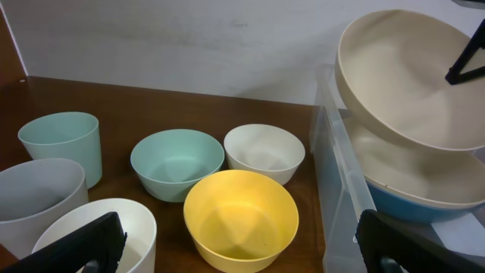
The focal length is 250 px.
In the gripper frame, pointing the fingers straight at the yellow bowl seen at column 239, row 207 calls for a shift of 4 mm left and 142 mm down.
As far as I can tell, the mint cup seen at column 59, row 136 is 312 mm from the camera.
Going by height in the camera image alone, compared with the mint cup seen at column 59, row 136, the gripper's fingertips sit lower.
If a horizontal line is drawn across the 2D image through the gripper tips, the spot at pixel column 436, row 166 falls above it.
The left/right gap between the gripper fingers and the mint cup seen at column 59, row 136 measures 236 mm left.
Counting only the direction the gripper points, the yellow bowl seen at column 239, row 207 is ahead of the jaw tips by 167 mm.
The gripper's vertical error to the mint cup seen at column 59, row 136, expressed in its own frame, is 64 mm down.
